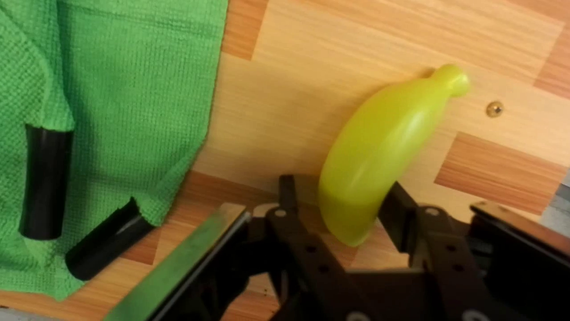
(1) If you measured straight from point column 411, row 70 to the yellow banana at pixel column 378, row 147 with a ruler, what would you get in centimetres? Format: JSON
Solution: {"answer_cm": 4.9}
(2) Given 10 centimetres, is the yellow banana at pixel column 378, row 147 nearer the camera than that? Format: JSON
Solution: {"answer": false}
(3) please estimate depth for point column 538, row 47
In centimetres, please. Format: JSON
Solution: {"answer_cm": 15.5}
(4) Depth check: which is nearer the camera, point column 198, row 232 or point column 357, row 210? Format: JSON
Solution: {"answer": "point column 198, row 232"}
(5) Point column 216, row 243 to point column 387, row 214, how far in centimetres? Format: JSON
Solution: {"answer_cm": 8.2}
